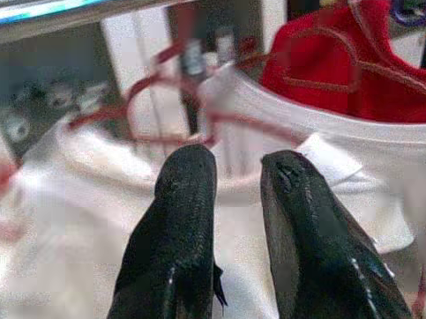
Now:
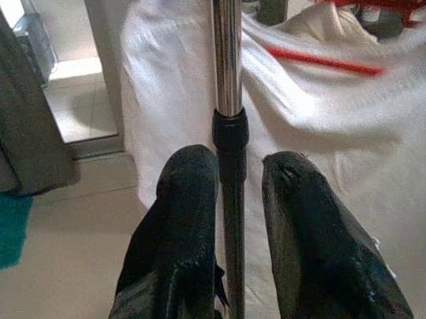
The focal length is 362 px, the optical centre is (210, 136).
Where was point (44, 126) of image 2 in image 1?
out of view
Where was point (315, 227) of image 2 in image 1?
on the gripper
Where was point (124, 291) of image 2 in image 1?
on the gripper
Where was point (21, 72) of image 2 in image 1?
out of view
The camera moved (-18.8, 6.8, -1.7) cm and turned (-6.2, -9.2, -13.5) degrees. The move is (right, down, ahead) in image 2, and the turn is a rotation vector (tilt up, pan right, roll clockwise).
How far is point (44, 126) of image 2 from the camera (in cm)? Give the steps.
In image 1: out of view, so can't triangulate
Estimated depth: about 103.9 cm
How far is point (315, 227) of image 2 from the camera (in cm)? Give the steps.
In image 1: it moves with the camera, so can't triangulate
Estimated depth: about 6.7 cm
